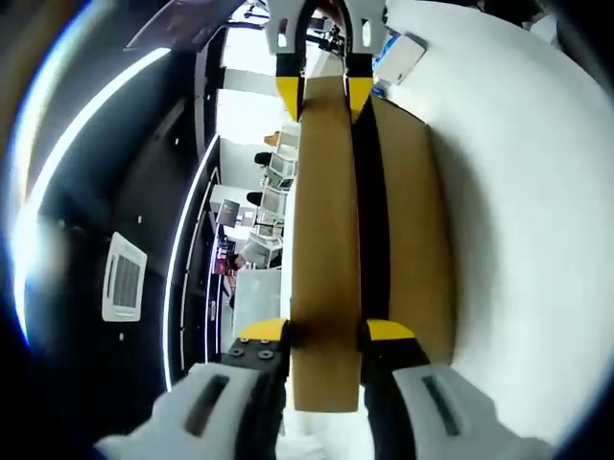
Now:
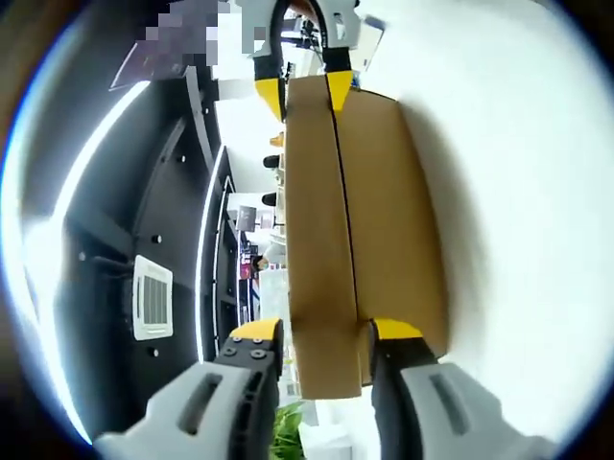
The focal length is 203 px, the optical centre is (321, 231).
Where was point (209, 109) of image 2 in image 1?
[211, 96]
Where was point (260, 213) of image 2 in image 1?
[243, 209]
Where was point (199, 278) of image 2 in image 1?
[172, 266]
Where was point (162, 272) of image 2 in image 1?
[137, 254]
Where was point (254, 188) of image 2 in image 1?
[240, 183]
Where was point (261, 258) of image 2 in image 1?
[237, 255]
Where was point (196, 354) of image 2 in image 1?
[161, 343]
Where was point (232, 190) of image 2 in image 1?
[218, 182]
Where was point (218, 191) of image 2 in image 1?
[204, 180]
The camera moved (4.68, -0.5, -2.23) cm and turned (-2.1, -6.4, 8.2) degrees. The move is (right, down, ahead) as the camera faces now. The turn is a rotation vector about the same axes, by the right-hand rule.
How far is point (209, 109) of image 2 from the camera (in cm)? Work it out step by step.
Same point in image 1: (211, 96)
Lens distortion: too large to triangulate
Depth by eye ≈ 337.7 cm
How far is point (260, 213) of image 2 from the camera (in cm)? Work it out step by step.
Same point in image 1: (243, 209)
Lens distortion: small
Without the rotation = (243, 209) rotated by (2.1, 6.4, -8.2) degrees = (265, 212)
Shift in x = 265 − 260 = 5 px, too small to triangulate
Depth by eye ≈ 367.6 cm
